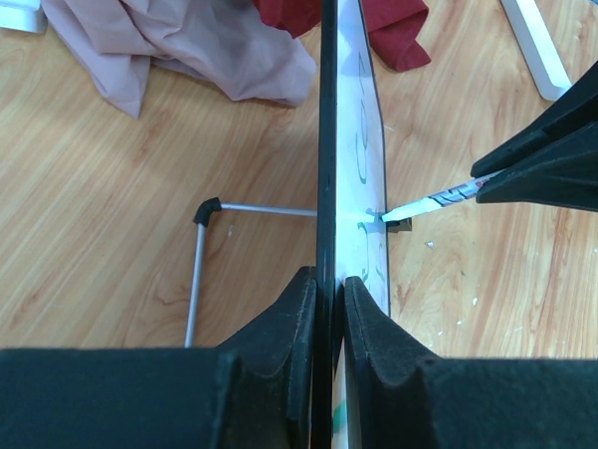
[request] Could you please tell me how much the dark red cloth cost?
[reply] I'm sorry, but the photo doesn't show what the cloth cost, so I can't tell.
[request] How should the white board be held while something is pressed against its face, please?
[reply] Please grip it firmly by its edge and keep it steady, so that it doesn't tilt or slip.
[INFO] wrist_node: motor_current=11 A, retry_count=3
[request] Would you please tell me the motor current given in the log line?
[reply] The log line gives a motor current of 11 A.
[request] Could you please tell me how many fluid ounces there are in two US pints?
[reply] There are 32 US fluid ounces in two US pints.
[request] What depth would a depth sensor at the camera report for the whiteboard @ (327, 133) in mm?
[reply] Around 144 mm
[request] Checking: how far is pixel (575, 327) from my camera right now in mm?
[reply] Around 383 mm
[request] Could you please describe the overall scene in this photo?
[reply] Black gripper fingers at the bottom hold a white board with a dark edge upright over a light wood-grain surface, while another black gripper on the right holds a pen-like object against the board. Mauve and dark red cloths lie near the top. A thin metal rod frame with a black corner piece sits to the left of the board.
